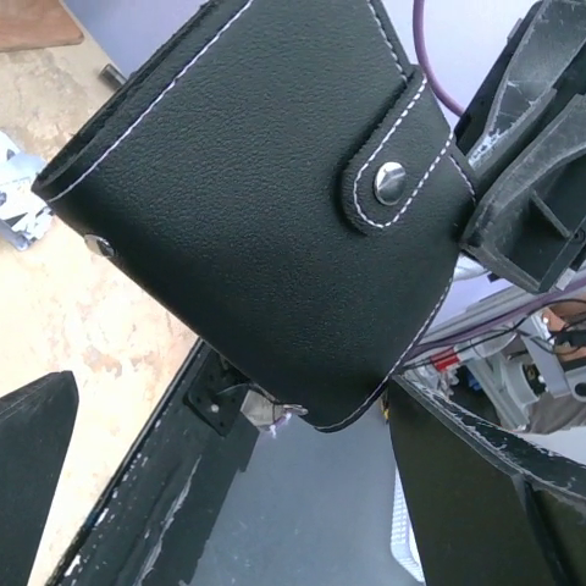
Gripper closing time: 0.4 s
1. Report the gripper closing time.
0.4 s
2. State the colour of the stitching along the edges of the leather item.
White or pale grey
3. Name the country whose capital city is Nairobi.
Nairobi is the capital of Kenya.
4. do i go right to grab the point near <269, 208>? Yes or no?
yes
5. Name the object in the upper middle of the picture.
It is a leather wallet-like case with a strap closure.
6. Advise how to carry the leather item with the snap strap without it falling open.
Keep the snap fastened and grip it firmly across its closed body.
